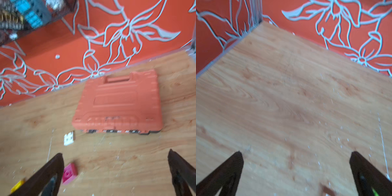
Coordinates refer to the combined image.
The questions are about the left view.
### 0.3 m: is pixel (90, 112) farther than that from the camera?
yes

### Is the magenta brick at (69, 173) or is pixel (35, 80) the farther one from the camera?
pixel (35, 80)

